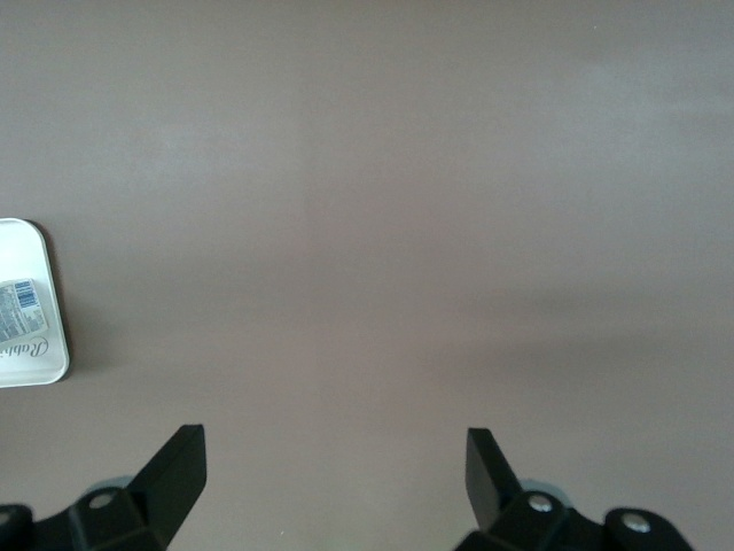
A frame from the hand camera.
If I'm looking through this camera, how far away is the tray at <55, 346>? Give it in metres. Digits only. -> 0.59
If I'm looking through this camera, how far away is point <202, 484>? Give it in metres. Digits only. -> 0.15
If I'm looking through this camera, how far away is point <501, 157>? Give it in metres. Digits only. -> 0.55
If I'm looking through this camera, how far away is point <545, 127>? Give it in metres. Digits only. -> 0.55
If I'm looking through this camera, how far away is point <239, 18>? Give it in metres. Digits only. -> 0.52
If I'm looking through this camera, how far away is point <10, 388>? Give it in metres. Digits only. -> 0.60
